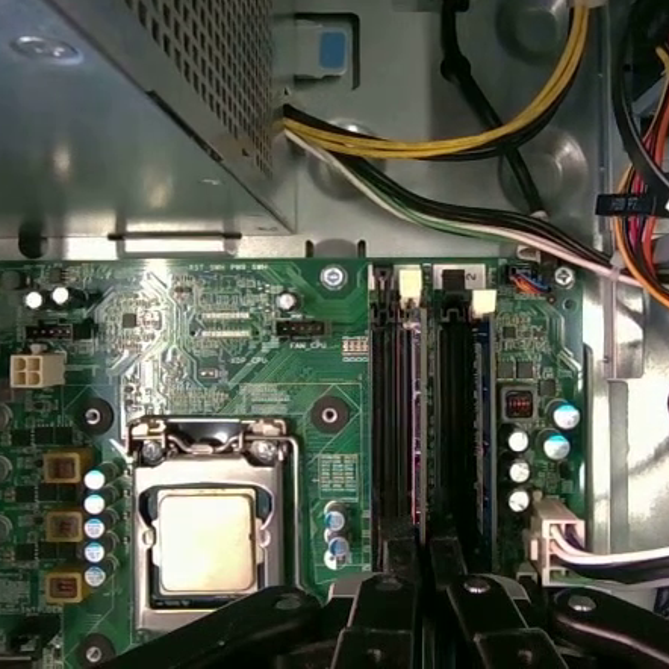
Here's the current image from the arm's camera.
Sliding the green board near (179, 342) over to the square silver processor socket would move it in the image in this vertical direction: down.
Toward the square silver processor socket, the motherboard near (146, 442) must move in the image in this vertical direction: down.
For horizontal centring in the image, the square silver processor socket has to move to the right.
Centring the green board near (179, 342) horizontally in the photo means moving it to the right.
